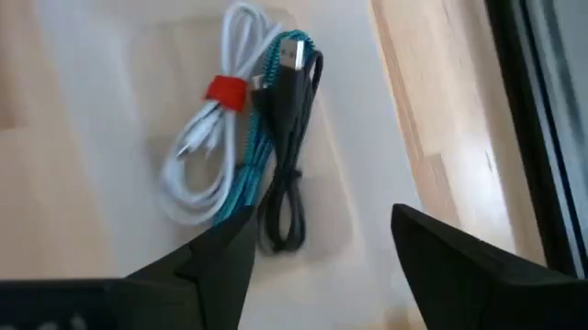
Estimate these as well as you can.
Judging from the image, how far is point x=153, y=79 from point x=410, y=176 in cm? Tell me briefly.
Answer:
17.9cm or so.
What is the distance between the camera and point x=153, y=79 in cm? Tell me briefly.
Answer:
17.8cm from the camera.
Taking 6.6cm as the threshold, is point x=215, y=82 beyond it from the camera?
Answer:
yes
How far from the camera would you say point x=410, y=176 is in cm? Tell me briefly.
Answer:
That's 20.9cm.
Tell me which of point x=136, y=82 and point x=420, y=183 sits nearer to the lens. Tell me briefly.
Answer:
Point x=136, y=82, it seems.
Please give distance of point x=420, y=183 from point x=16, y=47. In cm, please. Tell me briefly.
Answer:
~26.0cm
How far away from the viewer does point x=16, y=47 sit in cm? Tell me briefly.
Answer:
It's about 16.3cm away.
